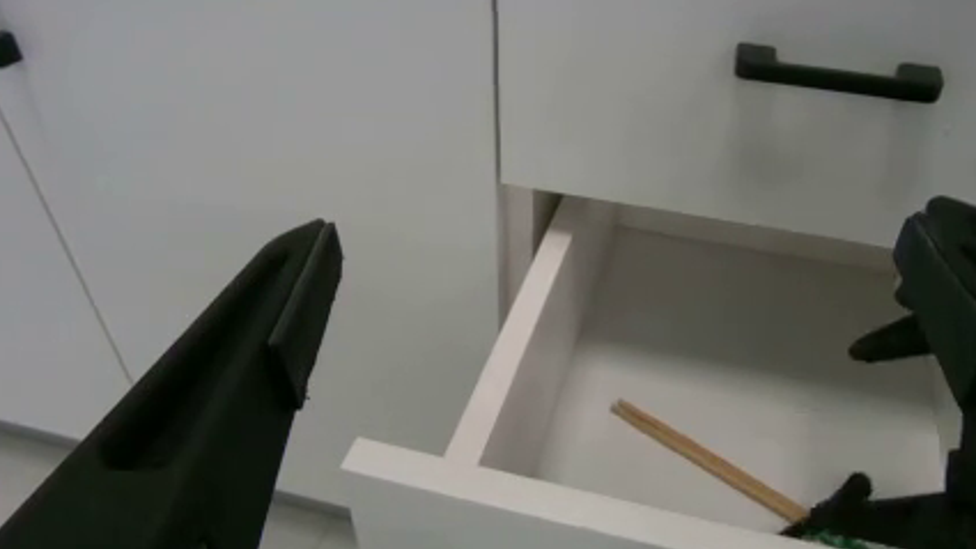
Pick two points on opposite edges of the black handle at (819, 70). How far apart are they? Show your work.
Physical span ≈ 10.2 cm
Endpoints: (735, 60), (942, 86)
Span in the image = √((942 - 735)² + (86 - 60)²) = 209 px
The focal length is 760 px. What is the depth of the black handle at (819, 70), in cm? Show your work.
Depth = focal length × physical span / span in the image = 760 × 10.2 / 209 = 37.1 cm
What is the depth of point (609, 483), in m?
0.52
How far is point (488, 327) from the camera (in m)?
0.56
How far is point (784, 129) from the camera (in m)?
0.42
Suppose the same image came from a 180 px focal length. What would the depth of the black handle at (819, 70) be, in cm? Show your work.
Depth = focal length × physical span / span in the image = 180 × 10.2 / 209 = 8.8 cm
